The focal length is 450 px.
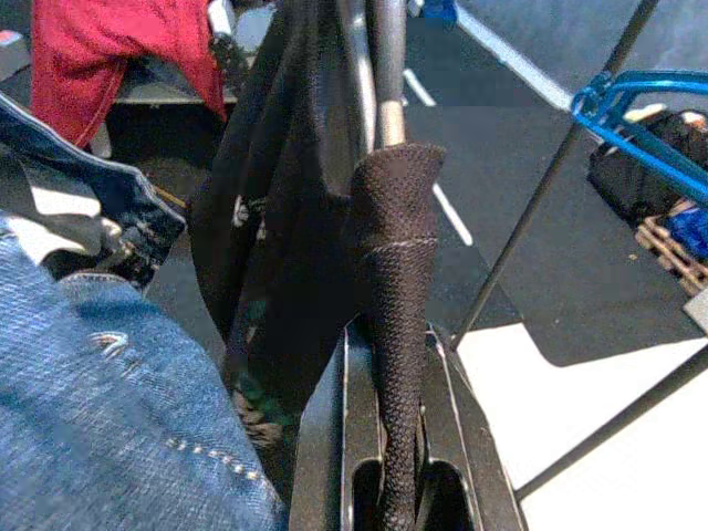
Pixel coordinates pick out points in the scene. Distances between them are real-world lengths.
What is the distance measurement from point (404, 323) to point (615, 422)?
610 millimetres

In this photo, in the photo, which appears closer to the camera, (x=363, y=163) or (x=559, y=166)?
(x=363, y=163)

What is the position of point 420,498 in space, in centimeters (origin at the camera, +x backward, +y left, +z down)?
(-7.0, -1.0, 3.7)

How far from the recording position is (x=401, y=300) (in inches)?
2.95

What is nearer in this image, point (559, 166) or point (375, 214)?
point (375, 214)

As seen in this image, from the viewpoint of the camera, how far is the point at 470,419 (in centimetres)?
7.2

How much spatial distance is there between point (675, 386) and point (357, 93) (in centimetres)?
54.7

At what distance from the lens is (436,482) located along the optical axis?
6.8 cm

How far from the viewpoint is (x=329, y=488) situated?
6.2cm

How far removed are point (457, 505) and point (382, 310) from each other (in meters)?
0.03

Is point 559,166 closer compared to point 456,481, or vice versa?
point 456,481

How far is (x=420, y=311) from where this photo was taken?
77 mm

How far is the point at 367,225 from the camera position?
0.258 feet

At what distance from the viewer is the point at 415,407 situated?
7.3cm

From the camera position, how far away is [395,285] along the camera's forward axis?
2.94 inches

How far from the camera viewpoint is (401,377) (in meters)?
0.07

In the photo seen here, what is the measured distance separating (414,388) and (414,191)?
0.111 feet

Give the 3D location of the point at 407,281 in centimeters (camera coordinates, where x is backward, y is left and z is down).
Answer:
(-7.5, -0.8, 0.3)

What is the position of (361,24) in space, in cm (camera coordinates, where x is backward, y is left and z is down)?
(-11.5, -0.1, -6.2)

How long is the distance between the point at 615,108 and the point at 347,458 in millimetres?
414
